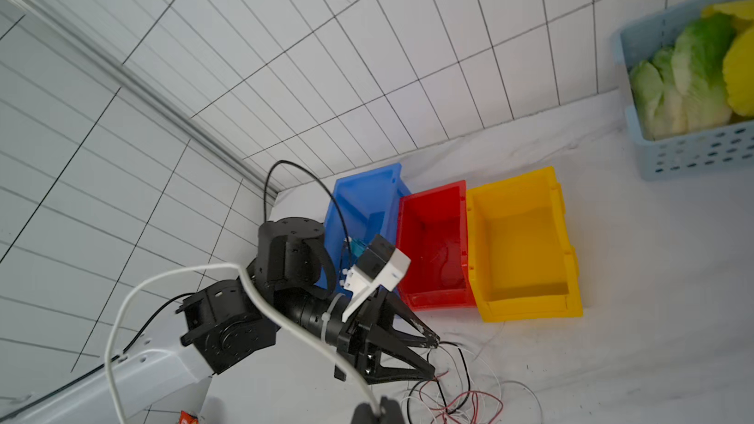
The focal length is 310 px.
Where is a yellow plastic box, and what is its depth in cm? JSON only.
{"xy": [523, 259], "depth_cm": 46.1}
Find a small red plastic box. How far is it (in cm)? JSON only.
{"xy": [424, 236], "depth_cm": 57.9}
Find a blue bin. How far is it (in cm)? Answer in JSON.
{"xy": [369, 194], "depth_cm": 63.1}
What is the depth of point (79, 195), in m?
0.642
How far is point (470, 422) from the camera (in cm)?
41.1
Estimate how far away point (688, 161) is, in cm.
37.0
